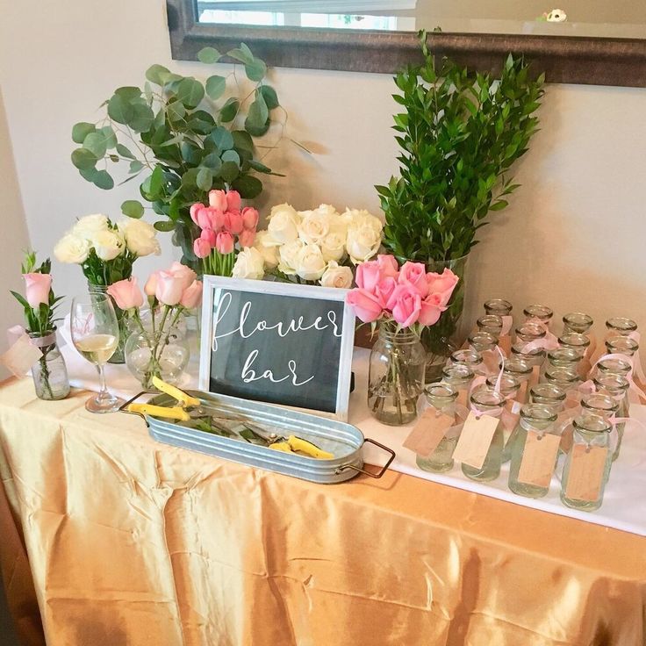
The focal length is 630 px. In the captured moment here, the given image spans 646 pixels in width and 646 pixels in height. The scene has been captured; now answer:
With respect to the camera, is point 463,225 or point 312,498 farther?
point 463,225

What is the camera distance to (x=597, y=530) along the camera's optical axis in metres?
0.84

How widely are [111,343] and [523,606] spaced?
77cm

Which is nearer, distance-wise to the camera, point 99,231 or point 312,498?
point 312,498

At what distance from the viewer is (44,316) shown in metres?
1.11

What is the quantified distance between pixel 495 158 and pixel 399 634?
0.78 m

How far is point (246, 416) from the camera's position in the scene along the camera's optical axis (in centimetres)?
107

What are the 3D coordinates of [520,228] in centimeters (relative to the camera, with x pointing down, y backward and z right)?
(-18, -120, 38)

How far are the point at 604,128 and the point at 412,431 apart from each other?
62 cm

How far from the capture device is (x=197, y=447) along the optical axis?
1001mm

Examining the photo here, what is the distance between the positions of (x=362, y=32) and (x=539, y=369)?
686mm

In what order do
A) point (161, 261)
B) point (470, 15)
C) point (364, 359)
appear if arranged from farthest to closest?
point (161, 261)
point (364, 359)
point (470, 15)

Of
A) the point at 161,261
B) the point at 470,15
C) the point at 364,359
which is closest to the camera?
the point at 470,15

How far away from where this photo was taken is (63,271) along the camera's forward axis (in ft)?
5.67

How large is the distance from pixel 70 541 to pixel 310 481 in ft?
1.74

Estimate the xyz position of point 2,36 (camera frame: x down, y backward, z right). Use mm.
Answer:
(-687, -1512, -769)

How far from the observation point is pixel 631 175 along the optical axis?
1.09 meters

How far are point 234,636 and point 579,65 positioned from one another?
113cm

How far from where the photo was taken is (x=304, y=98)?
1274 mm

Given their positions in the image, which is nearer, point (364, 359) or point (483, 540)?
point (483, 540)

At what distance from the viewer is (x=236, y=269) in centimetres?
110

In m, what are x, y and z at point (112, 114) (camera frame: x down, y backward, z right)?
(-0.42, -1.27, -0.42)

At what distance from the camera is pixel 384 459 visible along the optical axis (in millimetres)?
978
